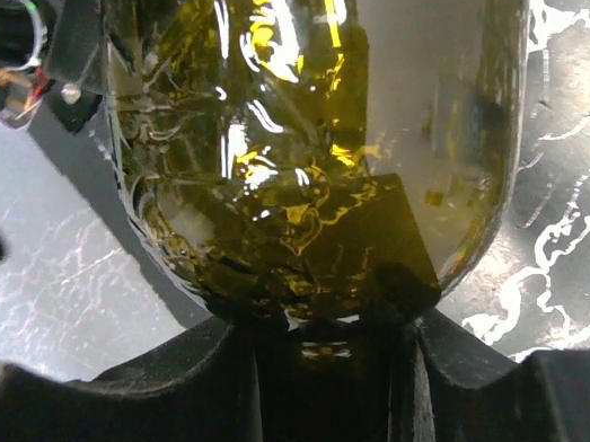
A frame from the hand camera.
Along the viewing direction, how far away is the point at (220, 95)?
3.0 inches
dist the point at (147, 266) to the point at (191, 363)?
15.7 inches
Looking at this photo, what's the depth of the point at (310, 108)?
2.7 inches
